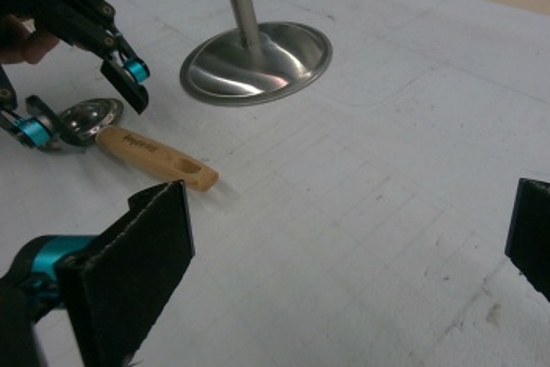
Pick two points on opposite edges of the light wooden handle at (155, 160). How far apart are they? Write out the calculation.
True size ~ 2.1 cm
Edge pixels: (149, 174), (163, 145)
Size in the image = sqrt((163 - 149)**2 + (174 - 145)**2) = 32 px
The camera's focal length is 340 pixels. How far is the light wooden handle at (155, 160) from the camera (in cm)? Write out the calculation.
Depth = focal length * true size / size in the image = 340 * 2.1 / 32 = 22.3 cm
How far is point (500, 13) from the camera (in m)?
0.339
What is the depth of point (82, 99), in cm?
31.5
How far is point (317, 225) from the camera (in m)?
0.197
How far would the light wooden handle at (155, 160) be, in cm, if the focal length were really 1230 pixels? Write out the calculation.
Depth = focal length * true size / size in the image = 1230 * 2.1 / 32 = 80.7 cm
